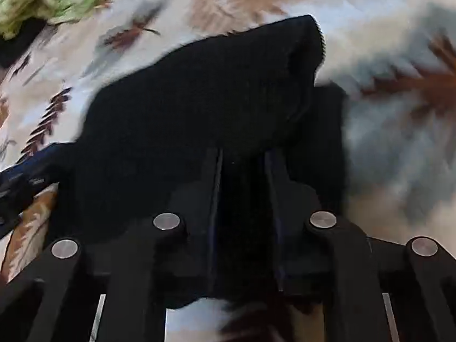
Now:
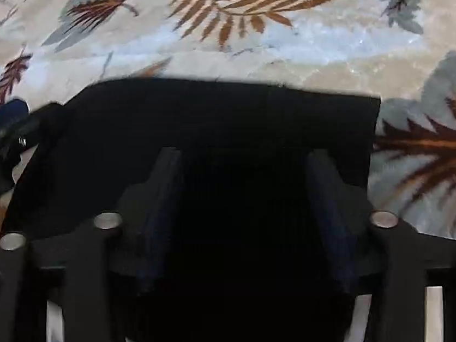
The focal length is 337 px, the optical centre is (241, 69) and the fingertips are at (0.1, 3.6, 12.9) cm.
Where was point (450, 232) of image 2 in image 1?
[447, 162]
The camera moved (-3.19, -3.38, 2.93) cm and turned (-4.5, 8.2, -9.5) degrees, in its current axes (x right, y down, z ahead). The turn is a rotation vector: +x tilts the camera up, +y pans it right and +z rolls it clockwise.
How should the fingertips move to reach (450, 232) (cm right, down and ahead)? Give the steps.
Same point in image 1: (447, 162)
Lens distortion: too large to triangulate
Depth by eye ≈ 13.0 cm
Right of the camera ≈ 10.5 cm
Down from the camera ≈ 8.1 cm
From the fingertips = (right, down, depth) − fingertips = (10.5, 8.1, 13.0) − (0.1, 3.6, 12.9) = (10.4, 4.5, 0.1) cm
Between the fingers? no
